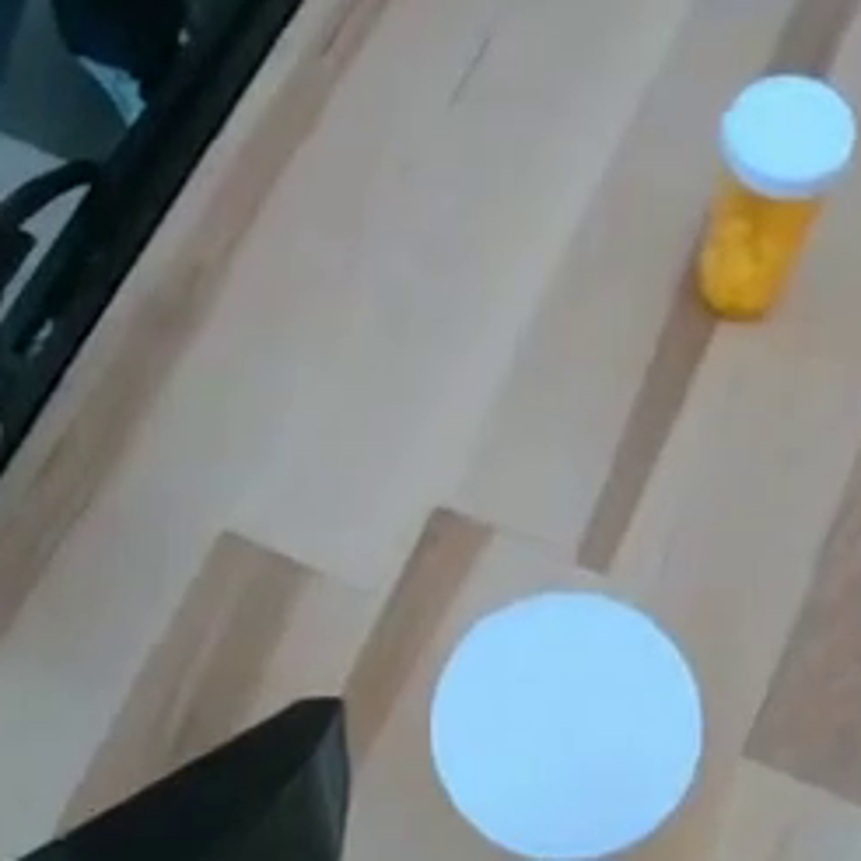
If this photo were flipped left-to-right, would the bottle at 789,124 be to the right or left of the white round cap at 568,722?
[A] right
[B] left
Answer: [B]
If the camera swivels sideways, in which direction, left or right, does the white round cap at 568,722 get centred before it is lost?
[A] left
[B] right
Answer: [B]
